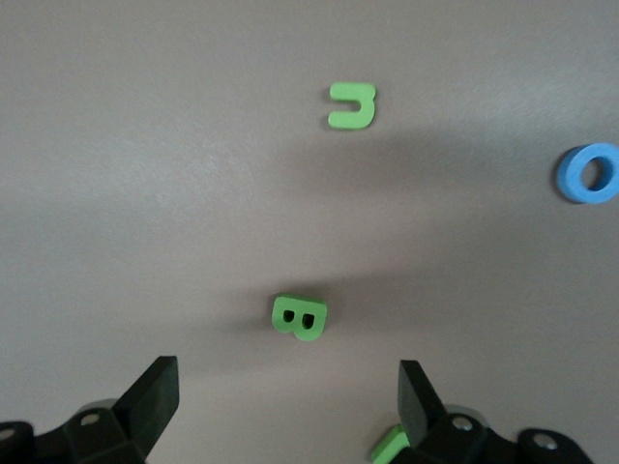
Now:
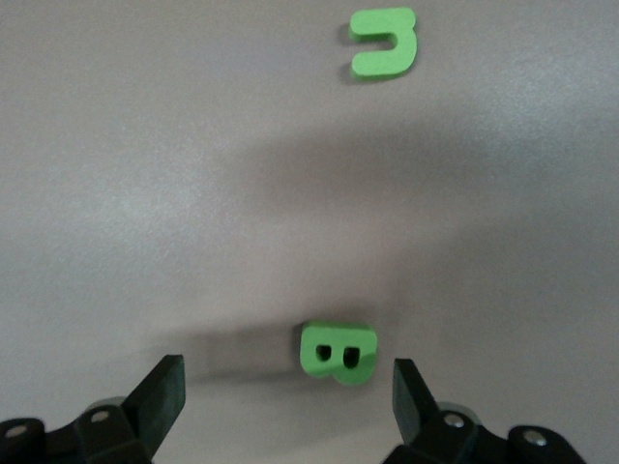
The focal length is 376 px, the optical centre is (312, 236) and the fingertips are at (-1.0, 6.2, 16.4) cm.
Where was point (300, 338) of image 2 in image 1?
[272, 304]
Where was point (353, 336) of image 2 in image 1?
[310, 307]
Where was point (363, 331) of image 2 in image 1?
[318, 303]
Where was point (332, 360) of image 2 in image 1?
[294, 321]
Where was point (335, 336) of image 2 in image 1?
[297, 305]
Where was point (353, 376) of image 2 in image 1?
[308, 334]
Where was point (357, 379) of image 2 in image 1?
[310, 336]
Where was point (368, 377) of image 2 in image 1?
[318, 336]
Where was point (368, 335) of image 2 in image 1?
[321, 307]
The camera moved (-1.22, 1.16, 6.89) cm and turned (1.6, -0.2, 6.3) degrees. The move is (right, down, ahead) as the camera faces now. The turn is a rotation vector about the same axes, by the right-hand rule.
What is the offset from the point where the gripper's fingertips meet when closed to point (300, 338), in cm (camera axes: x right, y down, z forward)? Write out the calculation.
Same point in image 1: (272, 304)
Lens distortion: small, but the shift is too small to rely on once the turn is undone
Estimated depth ≈ 16.7 cm
Right of the camera = (x - centre x) * depth / focal length = (300 - 312) * 16.7 / 376 = -0.5 cm
Down from the camera = (y - centre y) * depth / focal length = (338 - 236) * 16.7 / 376 = 4.5 cm
Offset = (right, down, depth) - fingertips = (-0.5, 4.5, 16.7) - (-1.0, 6.2, 16.4) = (0.5, -1.7, 0.3) cm
Is that point where the fingertips would close? maybe
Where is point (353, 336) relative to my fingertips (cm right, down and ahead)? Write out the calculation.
Same point in image 1: (310, 307)
Lens distortion: small
With the camera's turn undone = (310, 307) rotated by (-1.6, 0.2, -6.3) degrees = (320, 318)
Parallax in x = 320 - 353 = -33 px
Pixels from centre = 320 - 312 = 8 px
Depth = (focal length * move right - pixels from centre * move ahead) / parallax = (376 * (-1.22) - 8 * 6.89) / (-33) = (-458.72 - 55.12) / (-33) = -513.84 / (-33) = 15.6 cm
Right of the camera = (x - centre x) * depth / focal length = (353 - 312) * 15.6 / 376 = 1.7 cm
Down from the camera = (y - centre y) * depth / focal length = (336 - 236) * 15.6 / 376 = 4.1 cm
Offset = (right, down, depth) - fingertips = (1.7, 4.1, 15.6) - (-1.0, 6.2, 16.4) = (2.7, -2.1, -0.8) cm
Is that point where the fingertips would close? no
